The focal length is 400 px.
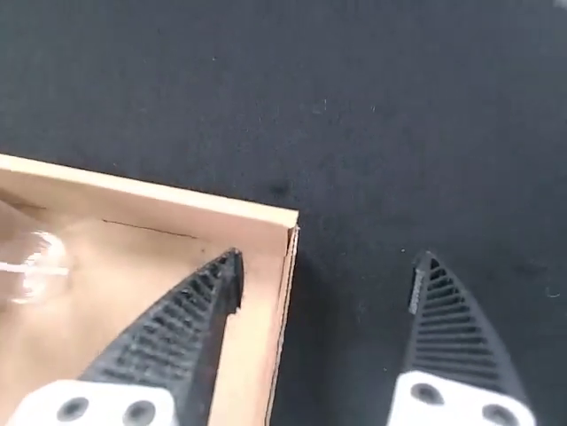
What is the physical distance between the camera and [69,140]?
236 millimetres

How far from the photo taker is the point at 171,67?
0.25 m

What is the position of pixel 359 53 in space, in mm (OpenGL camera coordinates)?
(50, 96, -251)

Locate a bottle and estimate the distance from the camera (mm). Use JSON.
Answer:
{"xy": [30, 261], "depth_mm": 212}

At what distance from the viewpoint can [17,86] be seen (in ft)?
0.82

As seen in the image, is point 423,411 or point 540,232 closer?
point 423,411

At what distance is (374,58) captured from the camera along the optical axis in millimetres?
250

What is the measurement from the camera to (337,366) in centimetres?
19.4

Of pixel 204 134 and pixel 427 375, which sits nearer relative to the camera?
pixel 427 375

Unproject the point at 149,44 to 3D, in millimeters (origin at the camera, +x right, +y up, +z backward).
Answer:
(-82, 104, -257)

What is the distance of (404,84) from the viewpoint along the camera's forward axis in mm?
244

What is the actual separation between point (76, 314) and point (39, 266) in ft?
0.11

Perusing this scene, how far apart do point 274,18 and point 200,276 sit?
0.20 meters

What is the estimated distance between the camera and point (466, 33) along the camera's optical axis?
255mm

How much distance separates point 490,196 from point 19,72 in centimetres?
29.1

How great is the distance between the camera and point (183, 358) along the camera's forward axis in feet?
0.29

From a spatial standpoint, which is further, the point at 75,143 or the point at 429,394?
the point at 75,143
